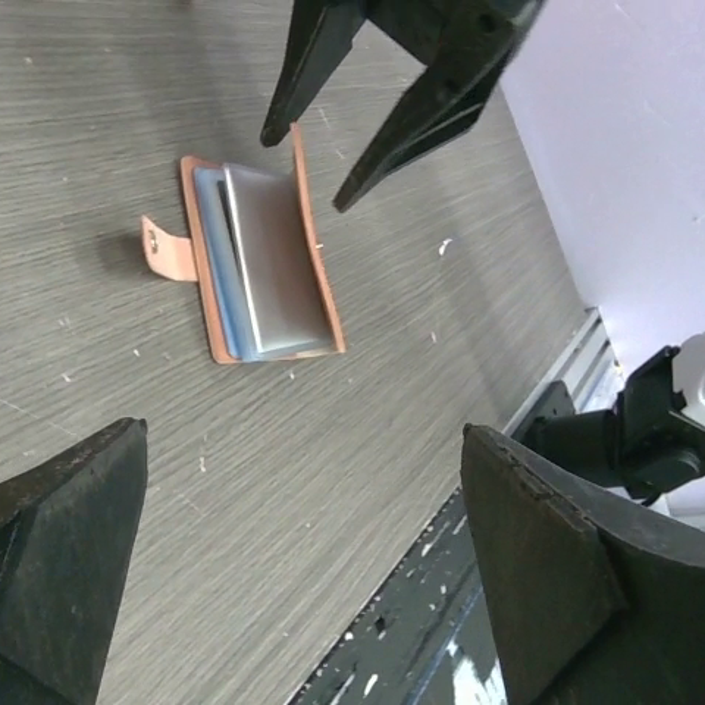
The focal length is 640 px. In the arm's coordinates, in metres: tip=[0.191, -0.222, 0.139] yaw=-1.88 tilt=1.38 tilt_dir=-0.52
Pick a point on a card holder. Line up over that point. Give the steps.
Card holder: pixel (176, 256)
Spot straight below the gripper: (51, 502)
Error right in the picture ≈ 0.036 m
Error up in the picture ≈ 0.117 m
Picture right, in the arm's axes = (cos(yaw), sin(yaw)) = (cos(-1.88), sin(-1.88)) = (-0.304, -0.953)
Picture up, in the arm's axes = (-sin(yaw), cos(yaw)) = (0.953, -0.304)
Move = error right * picture right + error up * picture up = 0.036 * (-0.304, -0.953) + 0.117 * (0.953, -0.304) = (0.101, -0.070) m
Goal = tip + move = (0.191, -0.222) + (0.101, -0.070) = (0.292, -0.292) m
Distance to move = sqrt(0.101^2 + (-0.070)^2) = 0.123 m
Lined up to begin with (within 0.02 m)? 0.123 >= 0.02, so no
